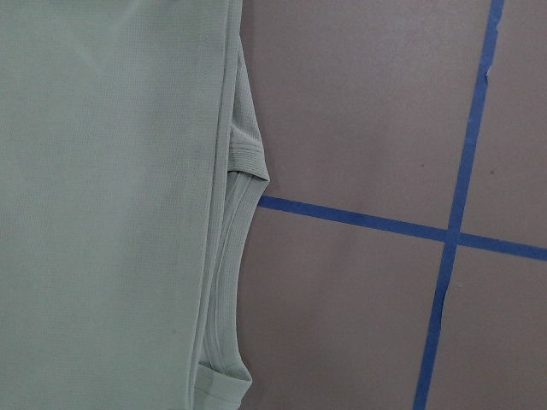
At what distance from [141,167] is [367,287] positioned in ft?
0.682

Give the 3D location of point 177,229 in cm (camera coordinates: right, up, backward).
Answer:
(-7.9, -2.1, -32.1)

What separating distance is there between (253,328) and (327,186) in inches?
5.12

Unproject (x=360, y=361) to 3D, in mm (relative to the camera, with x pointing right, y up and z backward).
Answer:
(69, -127, -317)

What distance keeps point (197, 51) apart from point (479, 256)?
282 mm

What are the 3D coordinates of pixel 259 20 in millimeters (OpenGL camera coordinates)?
(-12, 151, -325)

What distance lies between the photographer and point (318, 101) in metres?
0.322

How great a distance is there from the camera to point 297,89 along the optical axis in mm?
323

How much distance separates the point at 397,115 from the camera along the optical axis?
0.320m

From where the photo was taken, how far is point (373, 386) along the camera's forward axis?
31.7cm

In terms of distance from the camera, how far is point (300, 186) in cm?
32.2

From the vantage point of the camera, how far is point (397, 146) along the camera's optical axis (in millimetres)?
319

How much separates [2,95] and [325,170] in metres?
0.278

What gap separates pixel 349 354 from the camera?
31.8 centimetres

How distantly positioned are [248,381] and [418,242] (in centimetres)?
17.6

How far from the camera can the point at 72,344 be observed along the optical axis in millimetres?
325

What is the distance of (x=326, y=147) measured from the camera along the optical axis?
32.1 centimetres

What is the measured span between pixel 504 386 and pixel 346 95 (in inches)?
10.43
